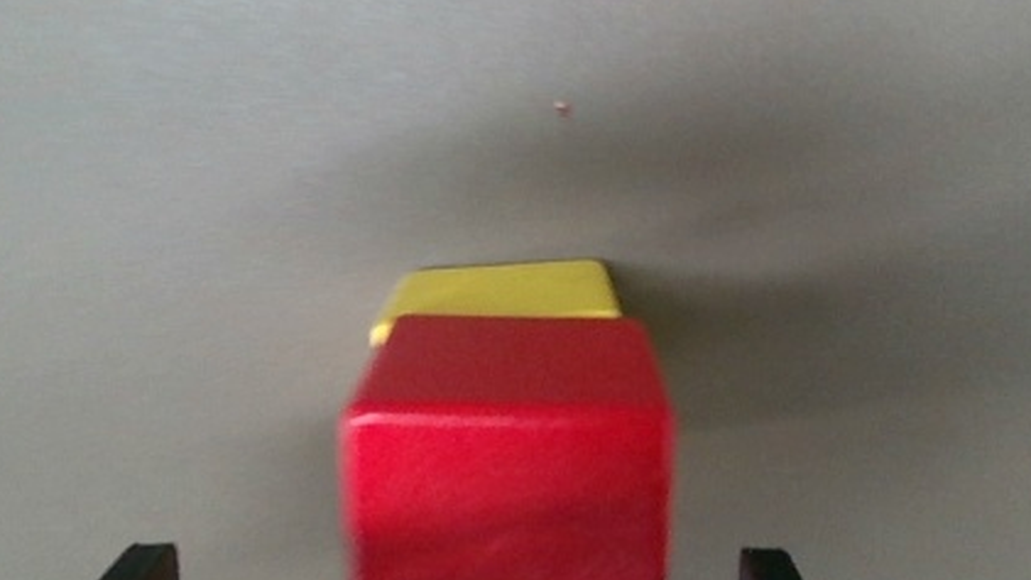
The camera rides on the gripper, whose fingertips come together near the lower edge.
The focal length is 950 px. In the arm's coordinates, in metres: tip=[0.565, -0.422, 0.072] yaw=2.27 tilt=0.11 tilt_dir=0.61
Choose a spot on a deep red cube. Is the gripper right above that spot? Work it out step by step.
Deep red cube: pixel (510, 532)
Spot straight below the gripper: (462, 569)
Error right in the picture ≈ 0.009 m
Error up in the picture ≈ 0.015 m
Picture right, in the arm's axes = (cos(yaw), sin(yaw)) = (cos(2.27), sin(2.27)) = (-0.644, 0.765)
Picture up, in the arm's axes = (-sin(yaw), cos(yaw)) = (-0.765, -0.644)
Move = error right × picture right + error up × picture up = 0.009 × (-0.644, 0.765) + 0.015 × (-0.765, -0.644) = (-0.017, -0.003) m
New position = tip + move = (0.565, -0.422) + (-0.017, -0.003) = (0.548, -0.425) m
Length of the move = √((-0.017)² + (-0.003)²) = 0.017 m
Lined up (within 0.02 m)? 0.017 < 0.02, so yes
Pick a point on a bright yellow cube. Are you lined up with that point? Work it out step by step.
Bright yellow cube: pixel (503, 287)
Spot straight below the gripper: (462, 569)
Error right in the picture ≈ 0.006 m
Error up in the picture ≈ 0.030 m
Picture right, in the arm's axes = (cos(yaw), sin(yaw)) = (cos(2.27), sin(2.27)) = (-0.644, 0.765)
Picture up, in the arm's axes = (-sin(yaw), cos(yaw)) = (-0.765, -0.644)
Move = error right × picture right + error up × picture up = 0.006 × (-0.644, 0.765) + 0.030 × (-0.765, -0.644) = (-0.027, -0.015) m
New position = tip + move = (0.565, -0.422) + (-0.027, -0.015) = (0.538, -0.437) m
Length of the move = √((-0.027)² + (-0.015)²) = 0.031 m
Lined up (within 0.02 m)? 0.031 ≥ 0.02, so no
